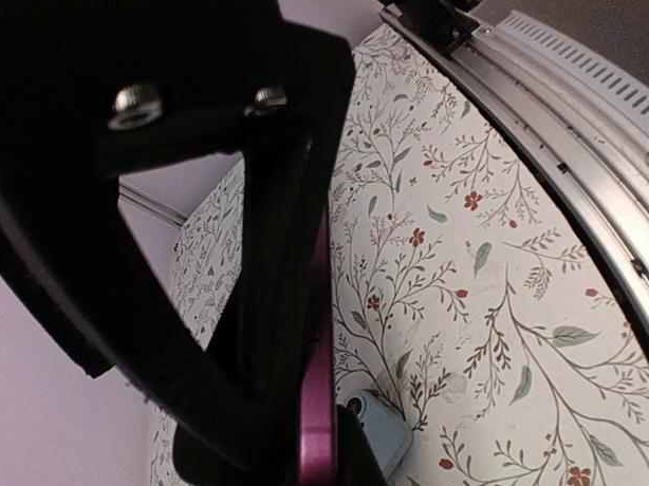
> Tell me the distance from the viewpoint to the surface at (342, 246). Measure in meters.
It's about 0.404 m away.
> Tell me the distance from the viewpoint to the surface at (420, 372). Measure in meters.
It's about 0.268 m away.
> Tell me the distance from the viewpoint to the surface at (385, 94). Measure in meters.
It's about 0.477 m away.
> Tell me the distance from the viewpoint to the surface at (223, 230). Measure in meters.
It's about 0.678 m away.
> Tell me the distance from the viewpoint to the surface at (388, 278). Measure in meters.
It's about 0.335 m away.
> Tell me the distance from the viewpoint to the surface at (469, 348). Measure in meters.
It's about 0.247 m away.
